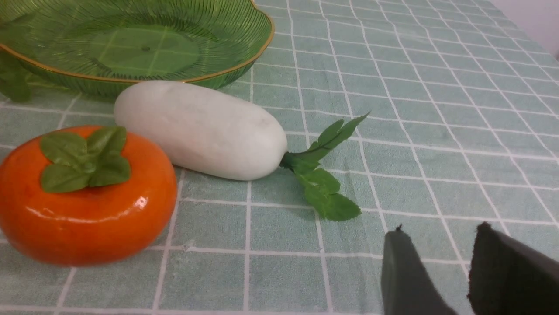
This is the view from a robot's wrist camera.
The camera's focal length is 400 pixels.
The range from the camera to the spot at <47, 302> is two hundred five millimetres.
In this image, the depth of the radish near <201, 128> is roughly two hundred fifty-five millimetres.
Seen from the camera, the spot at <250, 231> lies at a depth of two hundred fifty-seven millimetres.
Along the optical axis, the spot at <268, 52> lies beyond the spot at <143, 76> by eighty-five millimetres.
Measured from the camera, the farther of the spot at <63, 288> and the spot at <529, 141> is the spot at <529, 141>.
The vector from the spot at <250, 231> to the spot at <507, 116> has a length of three hundred twelve millimetres.
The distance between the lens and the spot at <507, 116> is four hundred fourteen millimetres.
